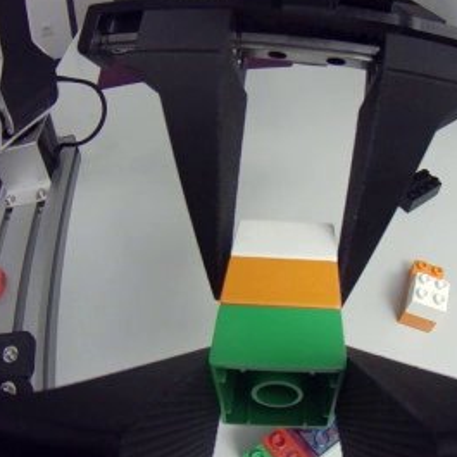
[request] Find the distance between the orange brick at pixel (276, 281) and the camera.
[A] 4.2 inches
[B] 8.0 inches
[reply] A
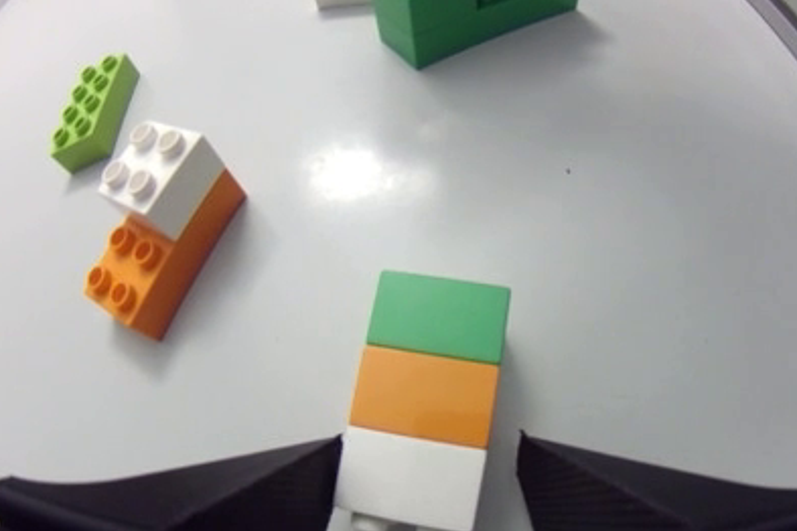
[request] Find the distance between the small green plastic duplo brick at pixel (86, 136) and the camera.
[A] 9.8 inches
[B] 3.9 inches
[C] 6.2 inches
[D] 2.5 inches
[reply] C
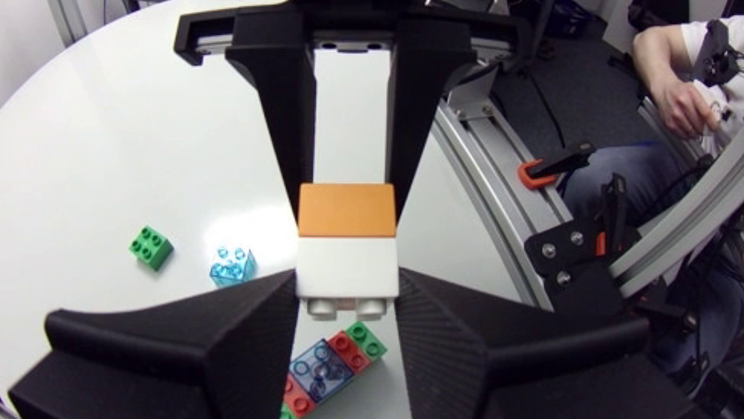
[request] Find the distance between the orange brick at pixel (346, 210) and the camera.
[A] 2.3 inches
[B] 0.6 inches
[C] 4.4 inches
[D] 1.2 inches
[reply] C
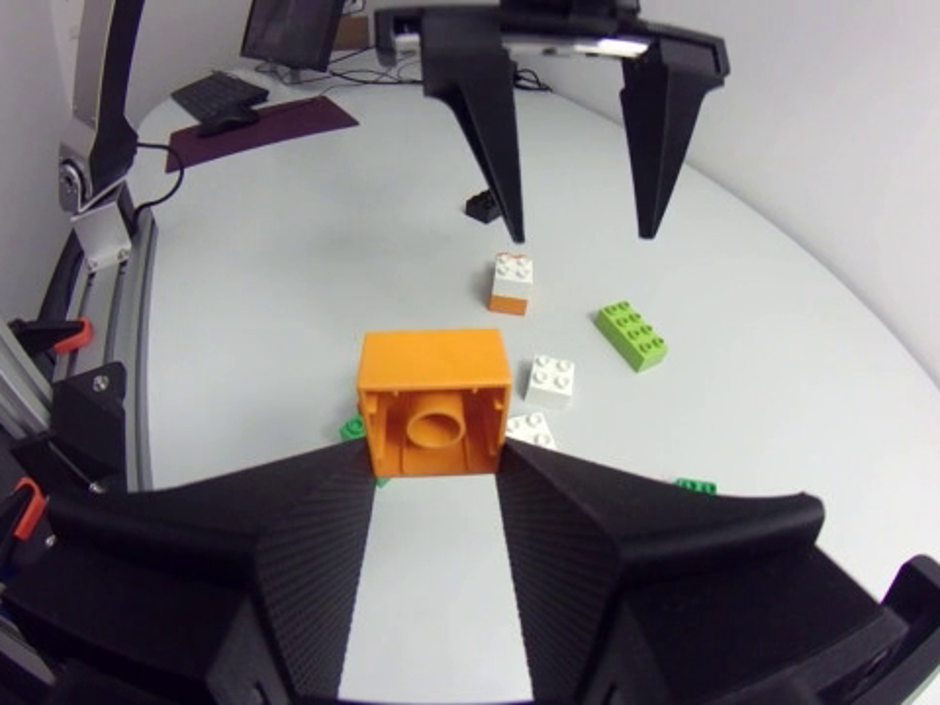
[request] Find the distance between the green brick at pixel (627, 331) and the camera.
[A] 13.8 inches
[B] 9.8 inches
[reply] A
